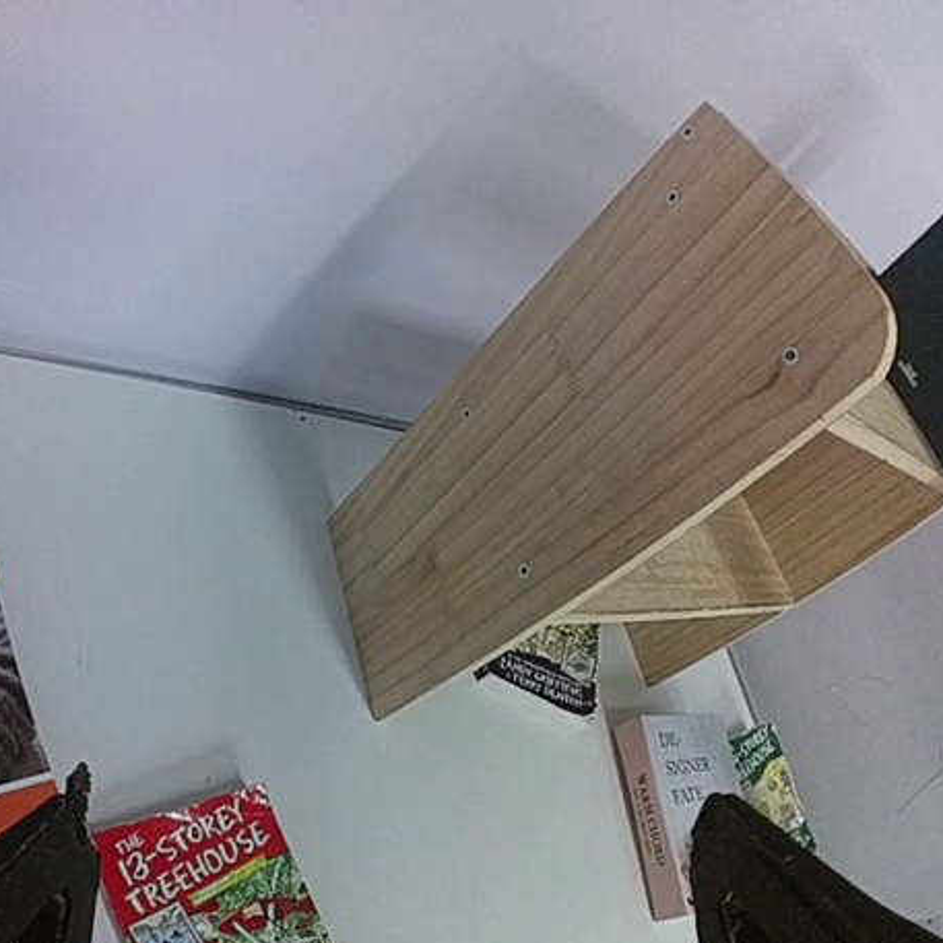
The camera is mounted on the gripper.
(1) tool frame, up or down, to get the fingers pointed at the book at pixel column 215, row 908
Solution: Down
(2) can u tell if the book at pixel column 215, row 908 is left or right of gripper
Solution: Left
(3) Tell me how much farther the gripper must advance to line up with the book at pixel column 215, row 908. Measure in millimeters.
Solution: 173 mm
